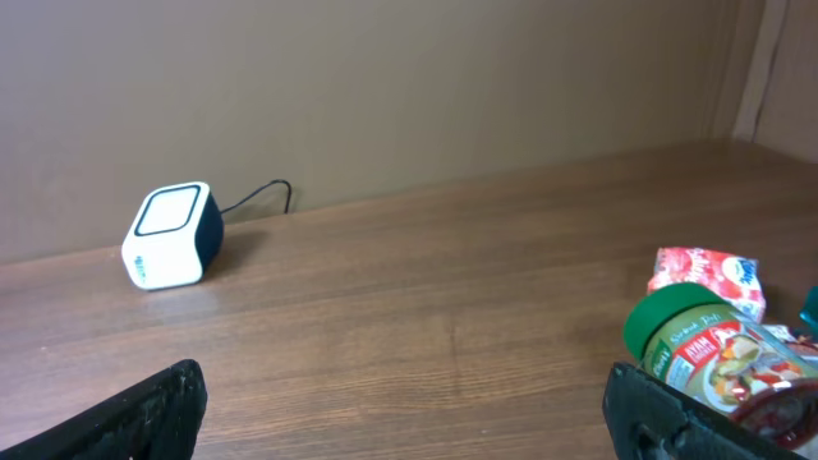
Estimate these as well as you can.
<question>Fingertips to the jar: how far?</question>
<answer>The jar sits 21 cm from the gripper's fingertips.</answer>
